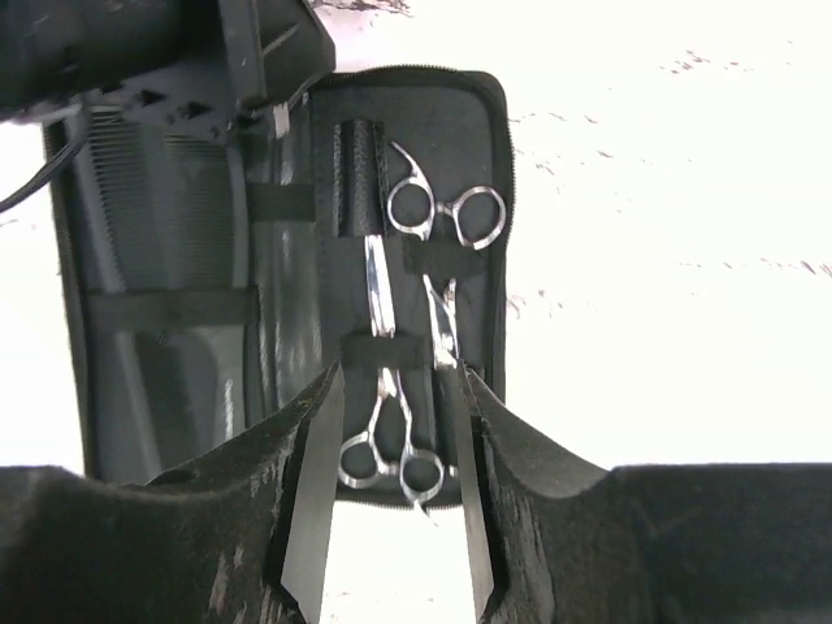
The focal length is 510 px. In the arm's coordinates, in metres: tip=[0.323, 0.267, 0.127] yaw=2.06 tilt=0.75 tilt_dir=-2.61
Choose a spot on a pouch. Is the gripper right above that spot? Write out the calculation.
Pouch: pixel (484, 130)
Where the gripper would land: (415, 328)
Offset right in the picture ≈ 0.033 m
Offset up in the picture ≈ 0.094 m
Picture right, in the arm's axes = (cos(yaw), sin(yaw)) = (cos(2.06), sin(2.06)) = (-0.470, 0.883)
Picture up, in the arm's axes = (-sin(yaw), cos(yaw)) = (-0.883, -0.470)
Move = offset right * picture right + offset up * picture up = 0.033 * (-0.470, 0.883) + 0.094 * (-0.883, -0.470) = (-0.099, -0.015) m
New position = tip + move = (0.323, 0.267) + (-0.099, -0.015) = (0.224, 0.252) m
Distance to move = sqrt((-0.099)^2 + (-0.015)^2) = 0.100 m
Lined up (within 0.02 m)? 0.100 >= 0.02, so no
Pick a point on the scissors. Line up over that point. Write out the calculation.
Scissors: pixel (408, 433)
Where the gripper would land: (415, 328)
Offset right in the picture ≈ -0.004 m
Offset up in the picture ≈ -0.054 m
Picture right, in the arm's axes = (cos(yaw), sin(yaw)) = (cos(2.06), sin(2.06)) = (-0.470, 0.883)
Picture up, in the arm's axes = (-sin(yaw), cos(yaw)) = (-0.883, -0.470)
Move = offset right * picture right + offset up * picture up = -0.004 * (-0.470, 0.883) + (-0.054) * (-0.883, -0.470) = (0.050, 0.022) m
New position = tip + move = (0.323, 0.267) + (0.050, 0.022) = (0.373, 0.289) m
Distance to move = sqrt(0.050^2 + 0.022^2) = 0.055 m
Lined up to begin with (within 0.02 m)? 0.055 >= 0.02, so no
